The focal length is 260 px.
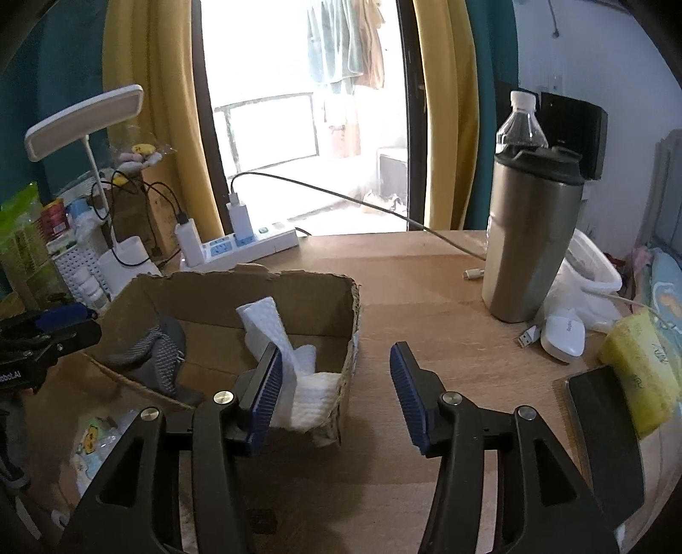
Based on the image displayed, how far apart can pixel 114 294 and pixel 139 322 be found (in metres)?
0.161

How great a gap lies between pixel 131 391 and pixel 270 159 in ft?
6.660

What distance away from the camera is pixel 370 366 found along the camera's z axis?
0.703ft

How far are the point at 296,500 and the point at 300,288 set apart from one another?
16.5 cm

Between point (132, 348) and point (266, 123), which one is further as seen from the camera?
point (266, 123)

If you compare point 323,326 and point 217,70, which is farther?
point 217,70

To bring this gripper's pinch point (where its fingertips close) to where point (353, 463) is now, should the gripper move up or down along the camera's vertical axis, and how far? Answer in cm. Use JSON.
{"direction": "down", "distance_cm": 9.0}

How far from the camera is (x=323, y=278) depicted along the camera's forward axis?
20.5cm

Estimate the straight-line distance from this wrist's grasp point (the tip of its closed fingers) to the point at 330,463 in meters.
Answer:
0.093

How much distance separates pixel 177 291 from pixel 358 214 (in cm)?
189.8

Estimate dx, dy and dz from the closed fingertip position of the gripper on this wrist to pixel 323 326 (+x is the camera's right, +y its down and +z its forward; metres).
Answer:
(-0.013, 0.006, 0.101)

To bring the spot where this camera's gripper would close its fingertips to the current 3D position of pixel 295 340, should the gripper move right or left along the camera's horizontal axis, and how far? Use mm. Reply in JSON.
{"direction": "left", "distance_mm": 40}

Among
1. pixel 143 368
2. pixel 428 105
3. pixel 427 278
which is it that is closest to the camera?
pixel 143 368

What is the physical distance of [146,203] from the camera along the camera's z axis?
359 mm

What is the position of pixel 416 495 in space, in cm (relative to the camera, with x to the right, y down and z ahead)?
(5.1, 14.1, 12.1)

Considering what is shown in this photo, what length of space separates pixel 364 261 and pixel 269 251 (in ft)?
0.479

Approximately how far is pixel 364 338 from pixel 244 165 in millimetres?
2005

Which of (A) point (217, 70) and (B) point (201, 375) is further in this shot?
(A) point (217, 70)

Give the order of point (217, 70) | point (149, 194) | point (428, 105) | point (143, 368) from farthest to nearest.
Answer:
point (217, 70) > point (428, 105) > point (149, 194) > point (143, 368)

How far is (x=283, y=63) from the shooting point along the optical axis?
4.246 feet

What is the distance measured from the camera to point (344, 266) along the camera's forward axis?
344 mm

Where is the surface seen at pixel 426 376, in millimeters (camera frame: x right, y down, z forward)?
(34, 37, 90)

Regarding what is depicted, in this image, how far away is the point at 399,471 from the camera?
13.8 cm

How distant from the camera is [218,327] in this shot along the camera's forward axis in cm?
26.3

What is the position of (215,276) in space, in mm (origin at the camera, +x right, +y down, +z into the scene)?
(-113, -2, 226)

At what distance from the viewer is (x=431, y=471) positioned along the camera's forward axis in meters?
0.134

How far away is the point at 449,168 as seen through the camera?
29.79 inches
